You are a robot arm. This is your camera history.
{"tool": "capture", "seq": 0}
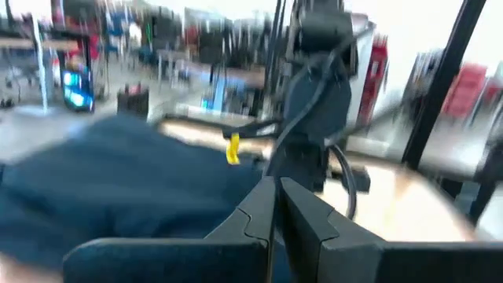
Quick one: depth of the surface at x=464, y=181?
Roughly 73.4 cm from the viewpoint.

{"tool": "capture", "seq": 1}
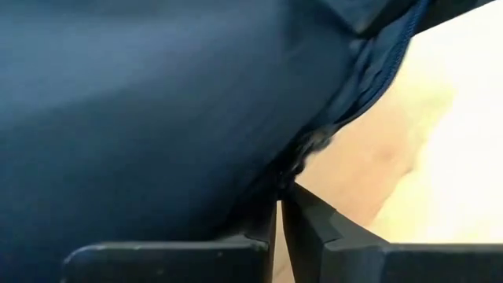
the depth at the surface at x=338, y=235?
The depth is 6.0 cm.

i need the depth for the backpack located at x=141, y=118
The depth is 8.0 cm.

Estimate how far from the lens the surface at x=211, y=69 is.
The surface at x=211, y=69 sits about 8.4 cm away.

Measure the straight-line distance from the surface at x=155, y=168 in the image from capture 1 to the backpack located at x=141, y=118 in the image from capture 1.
Around 1.6 cm, point to point.

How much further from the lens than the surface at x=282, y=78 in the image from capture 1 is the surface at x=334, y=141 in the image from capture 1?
The gap is 7.6 cm.

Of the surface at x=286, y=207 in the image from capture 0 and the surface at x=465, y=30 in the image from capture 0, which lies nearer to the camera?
The surface at x=286, y=207 in the image from capture 0.

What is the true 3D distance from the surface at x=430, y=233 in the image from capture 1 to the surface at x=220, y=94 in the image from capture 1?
Looks like 16.9 cm.

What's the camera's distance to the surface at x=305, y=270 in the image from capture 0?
Estimated at 7.0 cm.

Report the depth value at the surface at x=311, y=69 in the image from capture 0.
The depth is 23.0 cm.

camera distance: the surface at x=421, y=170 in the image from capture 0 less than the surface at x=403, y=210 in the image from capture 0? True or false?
false

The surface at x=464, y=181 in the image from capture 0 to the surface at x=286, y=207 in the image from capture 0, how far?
The distance is about 88.8 cm.

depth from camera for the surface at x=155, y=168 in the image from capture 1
Depth: 7.8 cm.

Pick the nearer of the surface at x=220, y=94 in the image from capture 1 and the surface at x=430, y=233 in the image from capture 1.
The surface at x=220, y=94 in the image from capture 1 is in front.

